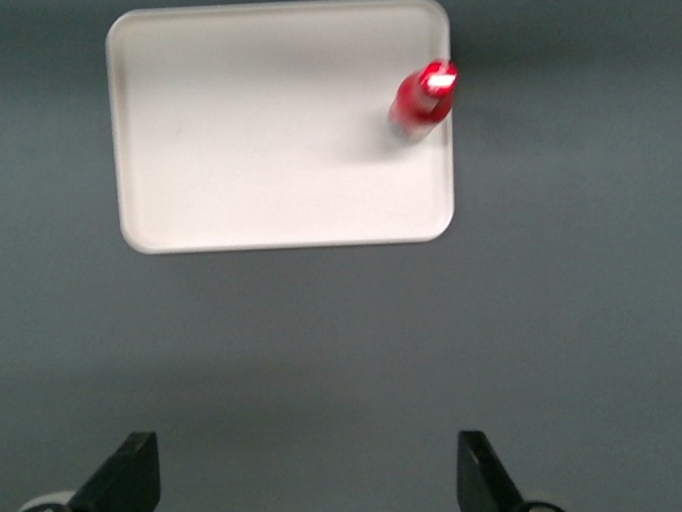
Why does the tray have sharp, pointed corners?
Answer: The tray's corners are actually rounded, not sharp or pointed.
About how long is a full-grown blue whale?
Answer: A full-grown blue whale is usually about 25 metres long, and some reach around 30 metres.
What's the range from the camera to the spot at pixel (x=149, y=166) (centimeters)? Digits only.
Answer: 57.7
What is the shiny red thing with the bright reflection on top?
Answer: It looks like a small bottle with a red cap.
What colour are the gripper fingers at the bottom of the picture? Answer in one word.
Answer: Black
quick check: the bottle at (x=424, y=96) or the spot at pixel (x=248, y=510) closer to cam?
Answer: bottle at (x=424, y=96)
